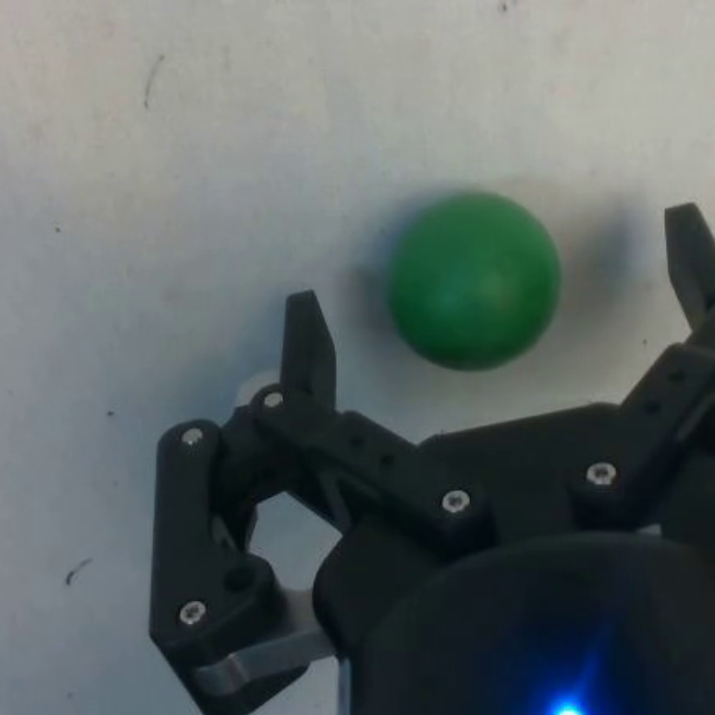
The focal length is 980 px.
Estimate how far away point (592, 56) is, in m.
0.23
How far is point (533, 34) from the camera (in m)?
0.22
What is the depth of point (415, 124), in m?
0.23
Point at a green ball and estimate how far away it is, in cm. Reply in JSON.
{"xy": [475, 278], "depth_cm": 21.9}
